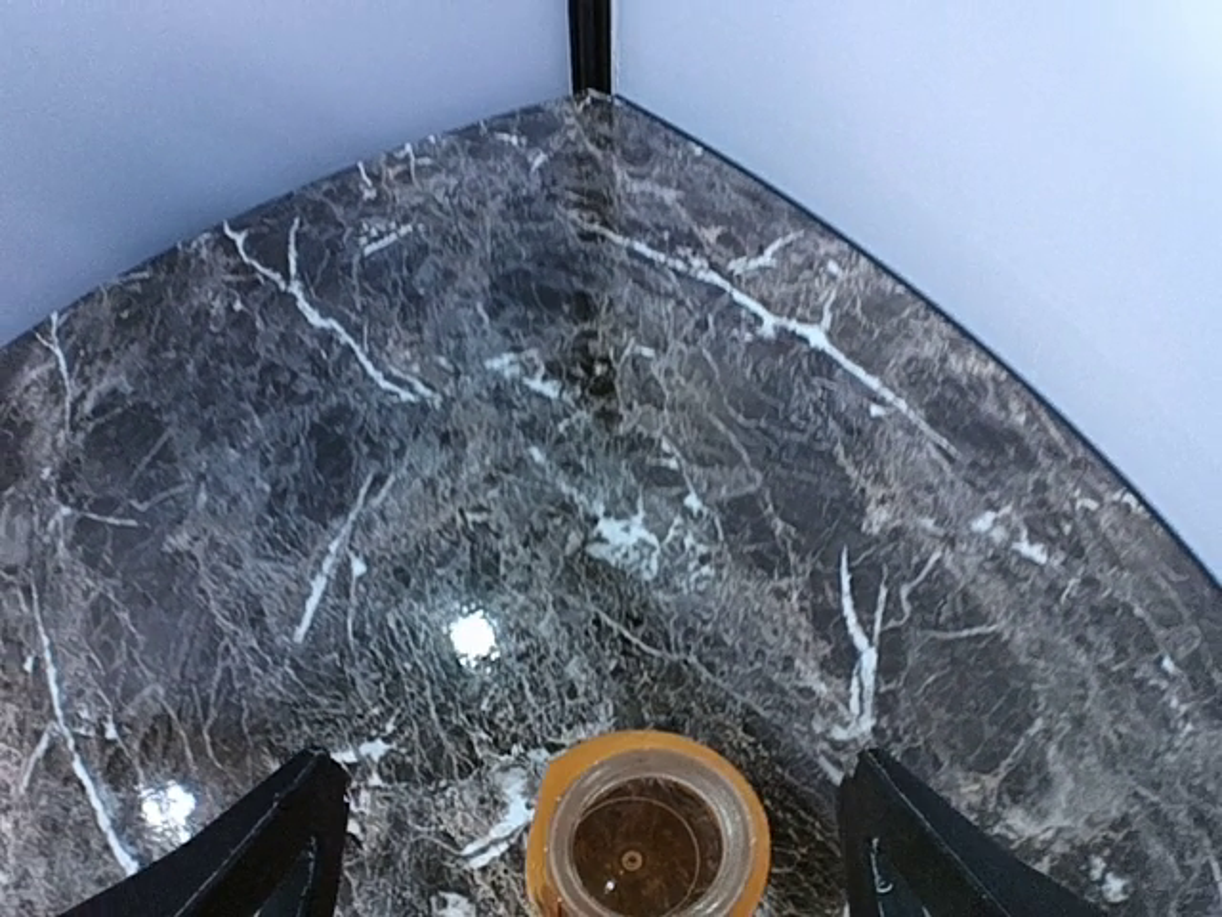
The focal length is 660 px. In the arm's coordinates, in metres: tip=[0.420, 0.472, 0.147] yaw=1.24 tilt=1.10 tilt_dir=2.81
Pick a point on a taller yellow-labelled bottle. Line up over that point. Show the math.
Taller yellow-labelled bottle: at (652, 830)
Where the gripper would land: (596, 813)
Gap right in the picture ~ 0.011 m
Gap up in the picture ~ -0.004 m
Picture right, in the arm's axes = (cos(yaw), sin(yaw)) = (cos(1.24), sin(1.24)) = (0.325, 0.946)
Picture up, in the arm's axes = (-sin(yaw), cos(yaw)) = (-0.946, 0.325)
Move = gap right * picture right + gap up * picture up = 0.011 * (0.325, 0.946) + (-0.004) * (-0.946, 0.325) = (0.007, 0.009) m
Target = tip + move = (0.420, 0.472) + (0.007, 0.009) = (0.427, 0.481) m
Length of the move = sqrt(0.007**2 + 0.009**2) = 0.011 m
Lined up to begin with (within 0.02 m)? 0.011 < 0.02, so yes
